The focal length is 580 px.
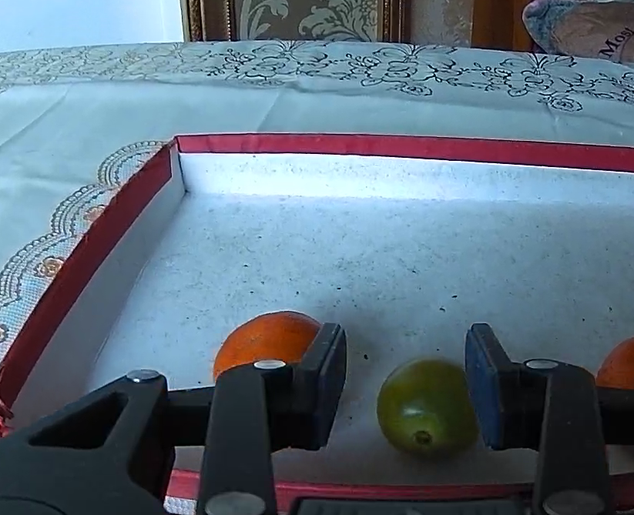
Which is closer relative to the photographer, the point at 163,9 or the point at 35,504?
the point at 35,504

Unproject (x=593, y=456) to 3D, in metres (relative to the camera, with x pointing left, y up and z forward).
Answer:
(-0.036, -0.028, 0.068)

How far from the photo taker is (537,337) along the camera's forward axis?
0.722 feet

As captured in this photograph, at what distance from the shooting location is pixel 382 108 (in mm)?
404

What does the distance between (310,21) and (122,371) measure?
2.678ft

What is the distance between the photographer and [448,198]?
29.9 centimetres

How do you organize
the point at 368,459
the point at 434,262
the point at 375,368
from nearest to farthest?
the point at 368,459 < the point at 375,368 < the point at 434,262

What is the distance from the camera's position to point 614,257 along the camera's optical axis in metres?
0.253

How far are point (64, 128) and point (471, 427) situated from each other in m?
0.378

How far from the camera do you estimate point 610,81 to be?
45.8 cm

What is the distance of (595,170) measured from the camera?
281 mm

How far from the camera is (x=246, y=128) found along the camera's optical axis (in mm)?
391

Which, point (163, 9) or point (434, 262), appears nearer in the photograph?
point (434, 262)

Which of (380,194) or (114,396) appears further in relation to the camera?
(380,194)

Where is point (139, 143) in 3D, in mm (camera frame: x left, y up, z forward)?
(125, 76, 384)

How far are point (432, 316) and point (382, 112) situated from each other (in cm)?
20.5

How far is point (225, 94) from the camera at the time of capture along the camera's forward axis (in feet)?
1.435

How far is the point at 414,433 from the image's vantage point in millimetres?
167

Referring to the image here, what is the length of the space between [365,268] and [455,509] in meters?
0.203

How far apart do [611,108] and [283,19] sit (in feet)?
2.037

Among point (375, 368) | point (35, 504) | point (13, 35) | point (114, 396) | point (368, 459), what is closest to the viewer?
point (35, 504)

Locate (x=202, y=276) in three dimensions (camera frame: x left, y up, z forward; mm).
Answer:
(53, -9, 264)

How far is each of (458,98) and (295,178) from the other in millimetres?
186
